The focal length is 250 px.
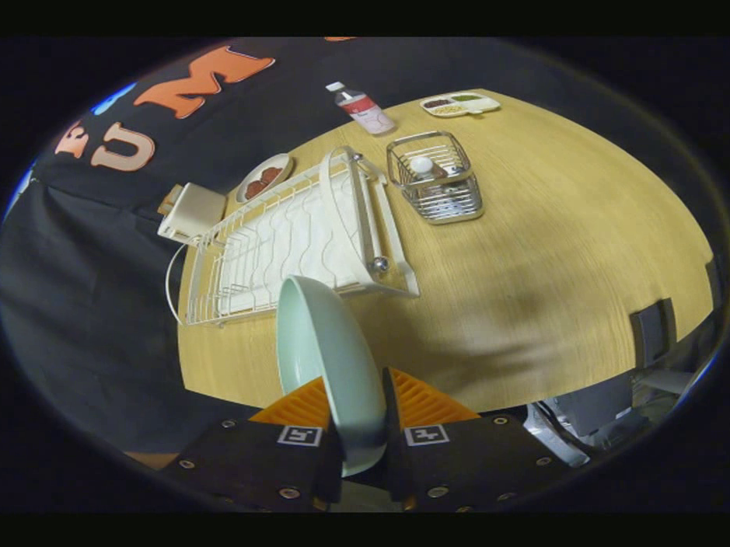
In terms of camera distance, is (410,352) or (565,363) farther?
(410,352)

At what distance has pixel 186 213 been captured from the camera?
535 millimetres

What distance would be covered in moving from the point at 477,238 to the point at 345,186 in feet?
0.76

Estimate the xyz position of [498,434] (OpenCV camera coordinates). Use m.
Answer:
(0.047, 0.063, 0.062)

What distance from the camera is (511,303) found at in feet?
0.78

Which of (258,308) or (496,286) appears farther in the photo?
(258,308)

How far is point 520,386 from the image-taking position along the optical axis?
0.21 metres

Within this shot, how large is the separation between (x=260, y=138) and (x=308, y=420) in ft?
2.69

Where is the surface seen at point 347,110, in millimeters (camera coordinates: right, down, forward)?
(-28, -346, 379)

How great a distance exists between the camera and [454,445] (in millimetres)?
61

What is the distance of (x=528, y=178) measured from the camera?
24.9cm

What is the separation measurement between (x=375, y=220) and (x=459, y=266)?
138 mm

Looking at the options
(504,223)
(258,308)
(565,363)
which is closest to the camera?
(565,363)

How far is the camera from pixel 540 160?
242 millimetres

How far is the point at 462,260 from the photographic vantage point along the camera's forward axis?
0.909ft

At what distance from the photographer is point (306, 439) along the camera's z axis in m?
0.07

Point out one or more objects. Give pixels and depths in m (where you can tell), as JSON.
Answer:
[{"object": "bottle", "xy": [361, 108], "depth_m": 0.366}, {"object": "small metal wire basket", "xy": [435, 178]}, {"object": "white wire dish rack", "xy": [295, 236]}, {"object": "wooden table", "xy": [552, 252], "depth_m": 0.222}, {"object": "white box", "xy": [193, 213], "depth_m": 0.554}, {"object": "pale green plate", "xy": [323, 353], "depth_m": 0.103}]

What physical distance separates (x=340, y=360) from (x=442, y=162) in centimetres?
33.3
